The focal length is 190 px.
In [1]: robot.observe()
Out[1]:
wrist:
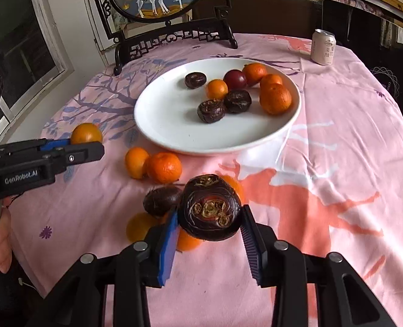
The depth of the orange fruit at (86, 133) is 15.5 cm.
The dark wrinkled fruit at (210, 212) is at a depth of 10.6 cm.
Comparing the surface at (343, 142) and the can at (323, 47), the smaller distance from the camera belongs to the surface at (343, 142).
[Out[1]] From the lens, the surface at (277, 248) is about 7.0 cm away.
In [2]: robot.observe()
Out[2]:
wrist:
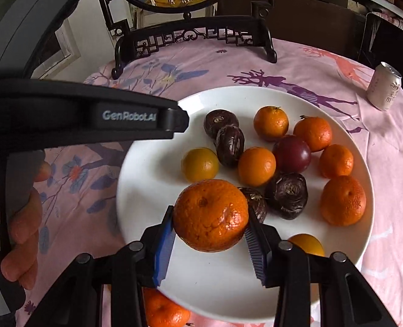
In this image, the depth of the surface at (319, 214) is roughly 15.0 cm.
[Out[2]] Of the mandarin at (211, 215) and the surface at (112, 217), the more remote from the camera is the surface at (112, 217).
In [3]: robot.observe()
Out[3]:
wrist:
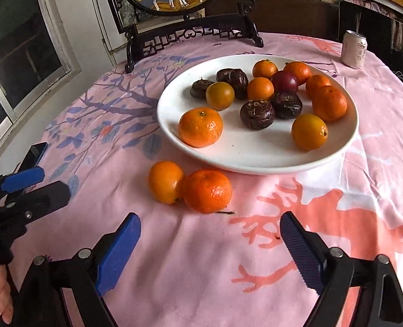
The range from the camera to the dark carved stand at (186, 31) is 44.8 cm.
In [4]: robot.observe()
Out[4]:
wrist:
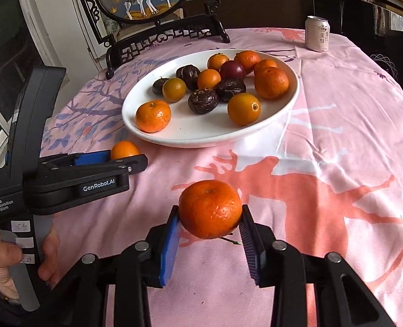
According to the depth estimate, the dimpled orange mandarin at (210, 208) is 10.4 cm from the camera.
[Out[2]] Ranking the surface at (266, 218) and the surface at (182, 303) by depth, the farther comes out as the surface at (266, 218).
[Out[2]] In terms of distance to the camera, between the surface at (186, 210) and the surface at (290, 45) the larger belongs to the surface at (290, 45).
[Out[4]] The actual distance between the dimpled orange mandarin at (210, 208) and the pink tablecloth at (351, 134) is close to 19.2 cm.
